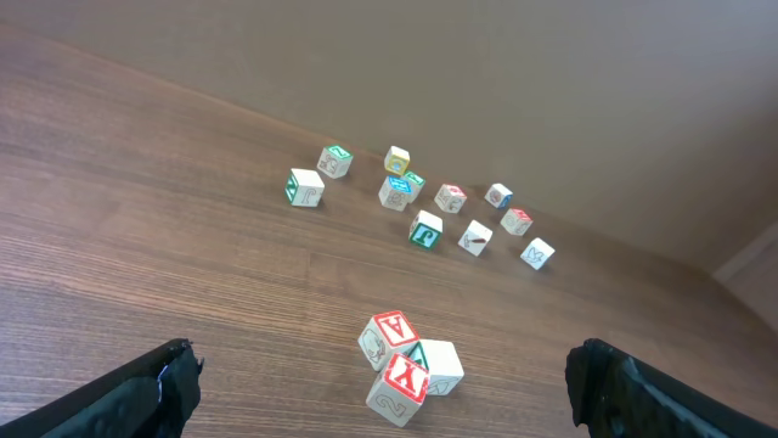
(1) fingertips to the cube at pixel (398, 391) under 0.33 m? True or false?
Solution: true
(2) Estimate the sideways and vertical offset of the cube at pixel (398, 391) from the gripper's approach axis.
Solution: 0.006 m right / 0.139 m down
